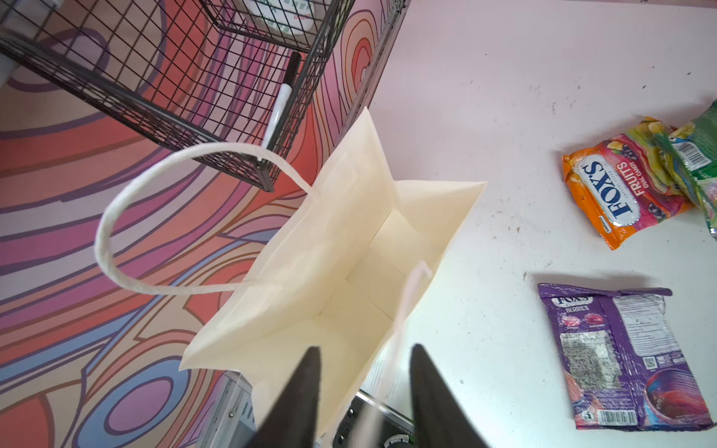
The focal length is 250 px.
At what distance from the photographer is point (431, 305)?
38.4 centimetres

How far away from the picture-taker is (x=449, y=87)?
0.46 m

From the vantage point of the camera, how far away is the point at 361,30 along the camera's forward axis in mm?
510

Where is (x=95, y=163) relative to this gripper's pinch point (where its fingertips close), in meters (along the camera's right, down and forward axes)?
(-0.222, -0.096, 0.116)

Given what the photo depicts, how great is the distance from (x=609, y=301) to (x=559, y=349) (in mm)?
82

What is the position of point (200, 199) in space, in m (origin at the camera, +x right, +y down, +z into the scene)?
(-0.198, -0.024, 0.309)

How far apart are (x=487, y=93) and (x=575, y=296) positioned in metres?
0.33

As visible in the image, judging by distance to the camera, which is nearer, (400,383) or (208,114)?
(208,114)

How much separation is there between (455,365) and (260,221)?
0.36 meters

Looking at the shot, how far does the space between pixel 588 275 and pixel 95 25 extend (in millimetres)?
564

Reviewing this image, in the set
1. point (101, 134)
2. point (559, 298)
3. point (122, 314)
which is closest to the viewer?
point (101, 134)

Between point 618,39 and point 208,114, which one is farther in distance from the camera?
point 618,39

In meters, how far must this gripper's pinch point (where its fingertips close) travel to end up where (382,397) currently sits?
0.33

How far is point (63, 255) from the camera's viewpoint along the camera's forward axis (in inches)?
8.17

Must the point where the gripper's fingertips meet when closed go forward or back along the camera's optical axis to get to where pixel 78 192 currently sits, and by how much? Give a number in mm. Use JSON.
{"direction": "forward", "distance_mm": 111}

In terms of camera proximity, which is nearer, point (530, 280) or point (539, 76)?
point (530, 280)

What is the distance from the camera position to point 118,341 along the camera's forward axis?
0.26 m

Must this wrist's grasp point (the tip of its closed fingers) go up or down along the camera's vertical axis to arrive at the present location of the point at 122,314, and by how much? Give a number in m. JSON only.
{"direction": "down", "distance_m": 0.041}

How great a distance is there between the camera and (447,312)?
0.38m

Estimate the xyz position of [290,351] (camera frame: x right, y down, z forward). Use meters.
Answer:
(-0.074, 0.128, 0.262)

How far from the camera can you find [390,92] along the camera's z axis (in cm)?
49.3

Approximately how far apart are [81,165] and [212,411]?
1.326 ft

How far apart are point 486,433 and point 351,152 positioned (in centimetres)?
38.2

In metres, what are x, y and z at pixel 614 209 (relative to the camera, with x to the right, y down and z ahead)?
(0.337, -0.014, 0.332)

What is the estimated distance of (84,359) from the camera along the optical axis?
0.786 feet

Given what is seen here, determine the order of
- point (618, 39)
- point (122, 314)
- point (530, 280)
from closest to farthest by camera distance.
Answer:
point (122, 314) → point (530, 280) → point (618, 39)

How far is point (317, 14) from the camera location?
0.19m
